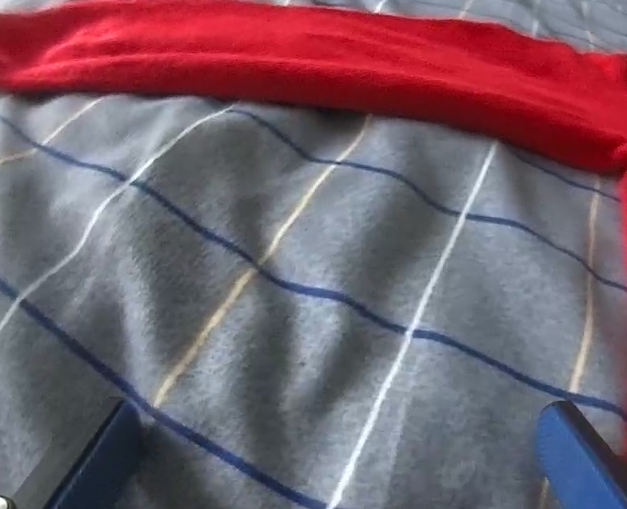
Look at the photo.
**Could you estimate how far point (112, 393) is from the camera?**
0.104 metres

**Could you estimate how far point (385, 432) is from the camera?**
0.107 metres

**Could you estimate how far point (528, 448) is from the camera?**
0.106 metres

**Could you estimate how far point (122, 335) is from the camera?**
0.113 metres

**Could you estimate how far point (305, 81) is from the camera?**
0.178 metres

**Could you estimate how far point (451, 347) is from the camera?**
0.122 metres

